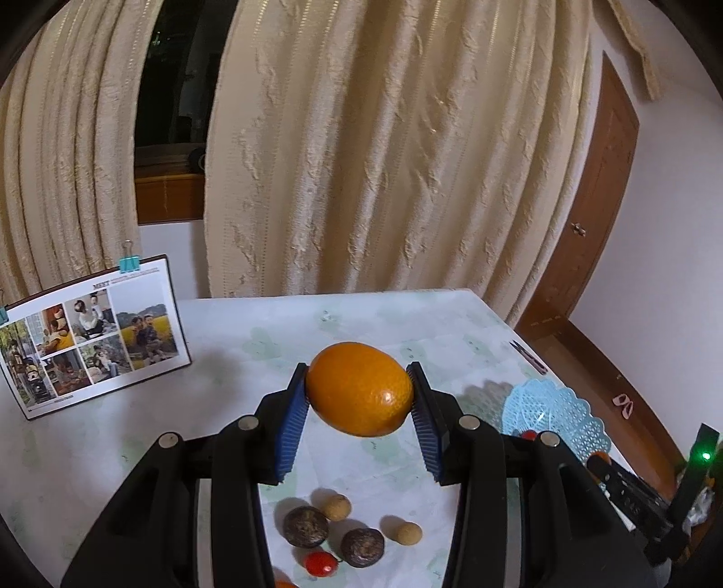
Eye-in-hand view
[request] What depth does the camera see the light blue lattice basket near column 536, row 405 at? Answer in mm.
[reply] Looks like 332 millimeters.
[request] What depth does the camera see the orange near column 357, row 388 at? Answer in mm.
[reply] Looks like 93 millimeters.
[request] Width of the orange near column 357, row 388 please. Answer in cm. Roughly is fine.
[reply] Best guess: 4 centimeters.
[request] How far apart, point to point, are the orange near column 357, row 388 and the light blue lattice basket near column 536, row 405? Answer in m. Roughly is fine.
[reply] Looks like 0.38 meters.
